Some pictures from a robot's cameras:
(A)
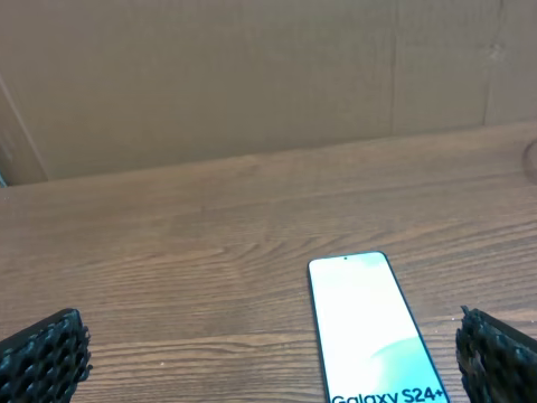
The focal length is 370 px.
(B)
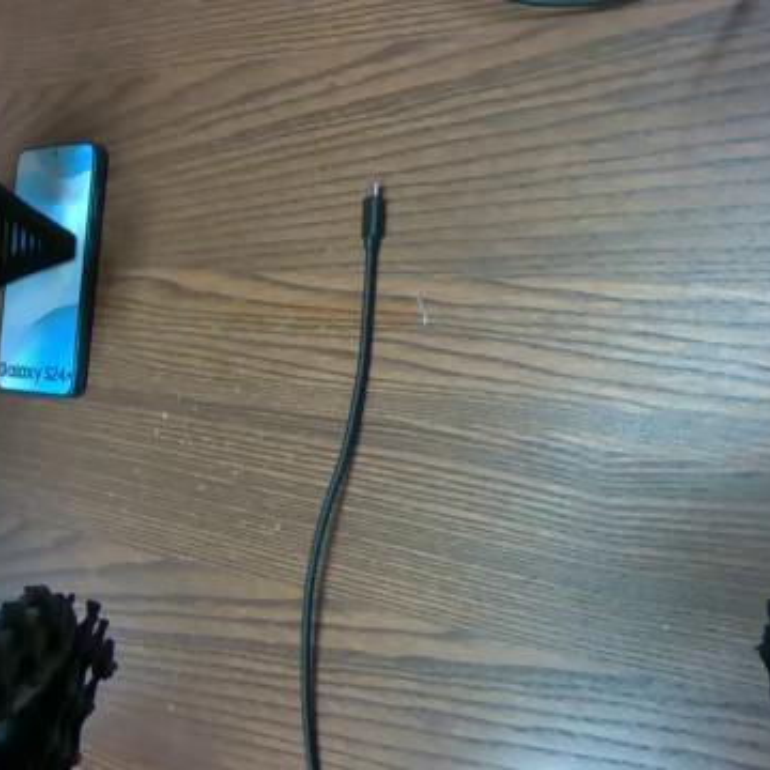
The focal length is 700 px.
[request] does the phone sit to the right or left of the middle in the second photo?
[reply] left
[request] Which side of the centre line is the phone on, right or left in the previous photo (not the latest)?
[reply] right
